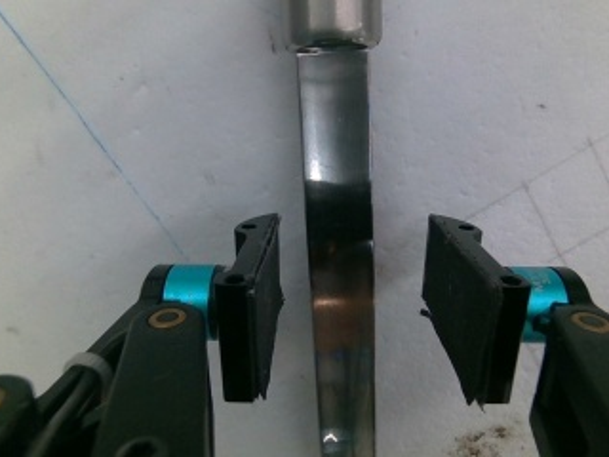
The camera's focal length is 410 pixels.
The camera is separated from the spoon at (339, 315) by 0.10 m.
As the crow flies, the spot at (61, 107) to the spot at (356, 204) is 0.09 m.
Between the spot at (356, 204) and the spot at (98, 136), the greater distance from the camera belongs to the spot at (98, 136).
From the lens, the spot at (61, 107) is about 0.12 m away.
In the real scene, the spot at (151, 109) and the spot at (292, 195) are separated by 0.05 m, point to point.
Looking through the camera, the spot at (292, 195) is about 0.12 m away.
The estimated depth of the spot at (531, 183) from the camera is 0.11 m.
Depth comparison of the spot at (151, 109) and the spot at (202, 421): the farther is the spot at (151, 109).
